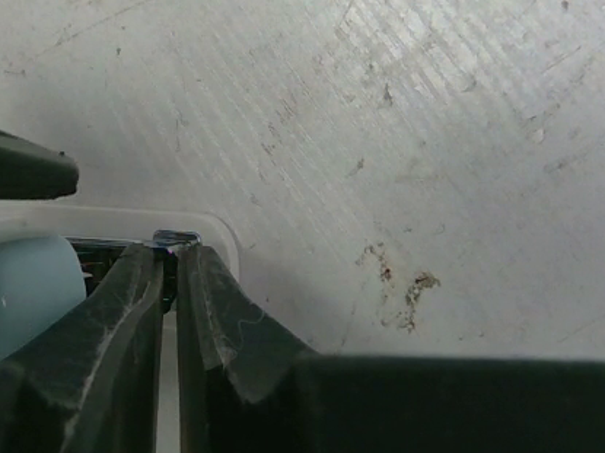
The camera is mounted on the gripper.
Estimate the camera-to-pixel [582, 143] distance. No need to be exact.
0.14 metres
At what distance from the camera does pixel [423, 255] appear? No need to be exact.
0.15 metres
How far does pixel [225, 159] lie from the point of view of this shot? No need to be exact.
0.16 metres
